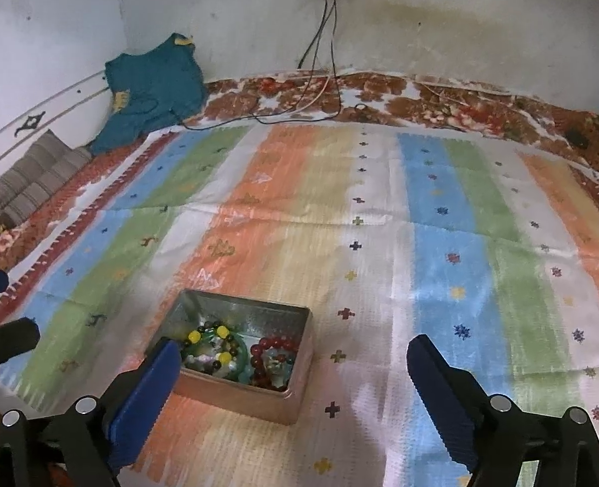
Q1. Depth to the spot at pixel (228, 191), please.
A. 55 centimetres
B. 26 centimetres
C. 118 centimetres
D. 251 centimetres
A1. A

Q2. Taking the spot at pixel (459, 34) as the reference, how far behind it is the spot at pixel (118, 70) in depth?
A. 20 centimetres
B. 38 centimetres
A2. A

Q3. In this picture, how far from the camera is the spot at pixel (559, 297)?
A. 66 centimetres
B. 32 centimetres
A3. B

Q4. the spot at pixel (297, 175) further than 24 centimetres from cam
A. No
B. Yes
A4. B

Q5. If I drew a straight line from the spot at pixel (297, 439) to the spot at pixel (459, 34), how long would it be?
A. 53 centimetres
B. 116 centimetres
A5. B

